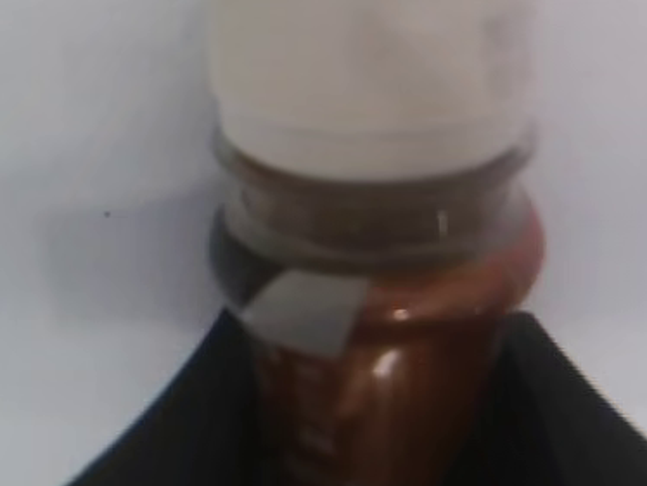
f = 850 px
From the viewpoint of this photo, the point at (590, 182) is 12cm away.
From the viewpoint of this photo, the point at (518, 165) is 12cm away.
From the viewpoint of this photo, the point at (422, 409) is 8cm away.
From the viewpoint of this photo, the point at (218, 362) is 10cm away.
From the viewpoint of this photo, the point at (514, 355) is 10cm away.
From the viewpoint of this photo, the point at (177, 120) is 12cm away.
